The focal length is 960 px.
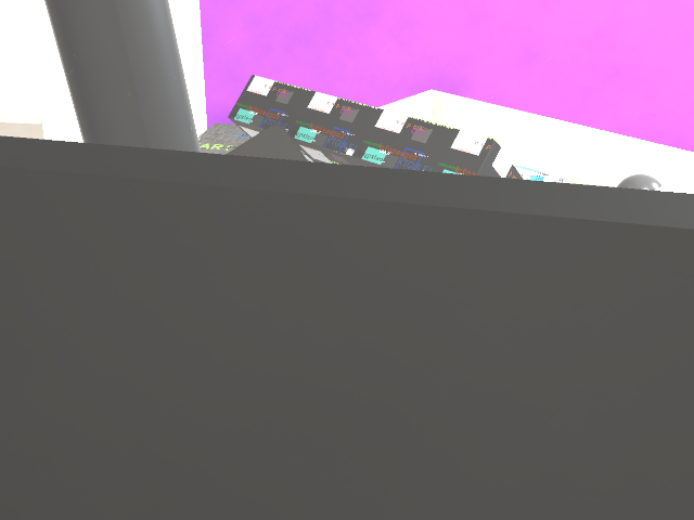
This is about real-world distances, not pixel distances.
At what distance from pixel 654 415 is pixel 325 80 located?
115.8cm

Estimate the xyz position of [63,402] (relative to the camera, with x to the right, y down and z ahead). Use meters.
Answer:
(-0.075, 0.038, 0.254)

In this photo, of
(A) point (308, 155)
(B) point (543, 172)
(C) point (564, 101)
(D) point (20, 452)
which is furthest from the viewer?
(C) point (564, 101)

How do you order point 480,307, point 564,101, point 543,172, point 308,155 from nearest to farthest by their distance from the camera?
point 480,307 < point 308,155 < point 543,172 < point 564,101

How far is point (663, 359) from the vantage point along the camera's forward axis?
210 millimetres

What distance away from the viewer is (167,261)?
0.227 meters

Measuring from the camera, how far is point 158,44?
55.2cm

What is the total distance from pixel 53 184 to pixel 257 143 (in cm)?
70.3

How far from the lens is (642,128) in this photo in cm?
126.7

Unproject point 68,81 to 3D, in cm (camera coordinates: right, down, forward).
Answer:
(-16.3, -10.4, 56.2)

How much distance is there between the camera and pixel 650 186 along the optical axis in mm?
1038

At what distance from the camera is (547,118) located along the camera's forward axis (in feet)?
3.876

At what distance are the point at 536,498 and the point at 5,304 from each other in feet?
0.463

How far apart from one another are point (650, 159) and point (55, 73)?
151.7 cm

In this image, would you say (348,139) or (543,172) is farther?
(543,172)

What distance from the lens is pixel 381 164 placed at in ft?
2.811

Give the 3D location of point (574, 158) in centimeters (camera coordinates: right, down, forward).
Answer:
(27.6, -12.3, 116.5)

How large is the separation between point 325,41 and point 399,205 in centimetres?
113.9

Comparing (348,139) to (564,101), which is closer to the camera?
(348,139)

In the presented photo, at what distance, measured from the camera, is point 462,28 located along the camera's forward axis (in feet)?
4.141

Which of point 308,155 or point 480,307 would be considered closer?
point 480,307

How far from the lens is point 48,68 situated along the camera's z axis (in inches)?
86.09

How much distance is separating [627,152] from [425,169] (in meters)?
0.386
